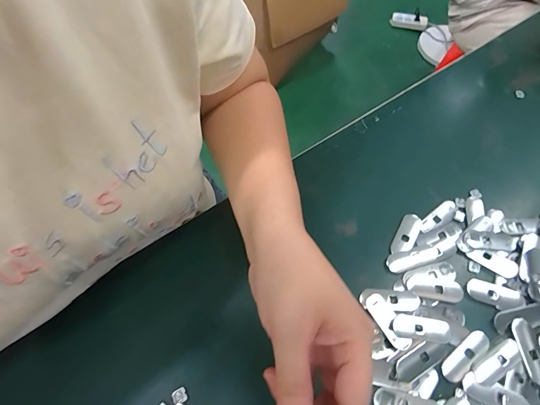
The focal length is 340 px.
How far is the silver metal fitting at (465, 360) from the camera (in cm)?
28.4
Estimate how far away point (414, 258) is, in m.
0.322
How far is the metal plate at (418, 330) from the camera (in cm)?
29.2
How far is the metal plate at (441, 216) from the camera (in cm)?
35.0
